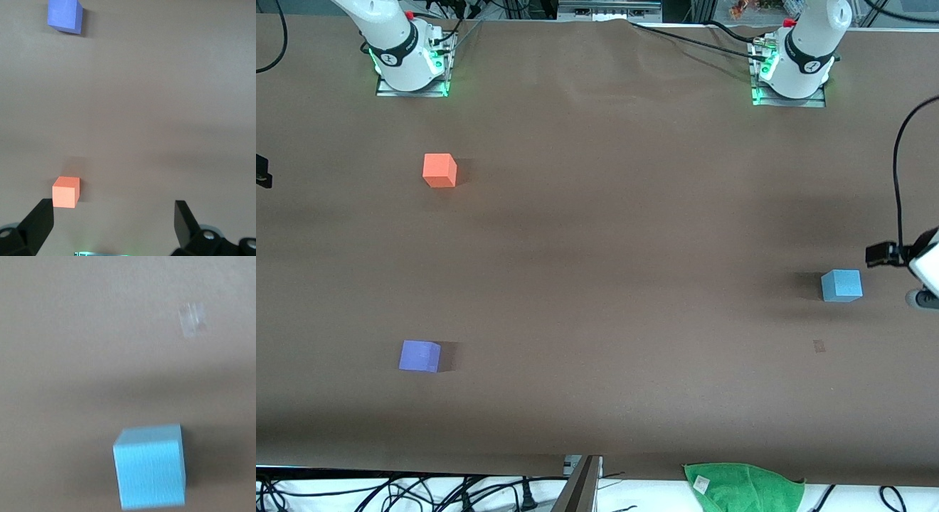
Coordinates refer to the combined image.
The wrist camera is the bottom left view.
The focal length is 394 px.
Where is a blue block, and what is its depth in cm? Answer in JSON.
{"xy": [150, 469], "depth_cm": 34.9}
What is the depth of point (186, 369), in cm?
38.8
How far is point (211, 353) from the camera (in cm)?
38.3
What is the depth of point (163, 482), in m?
0.352
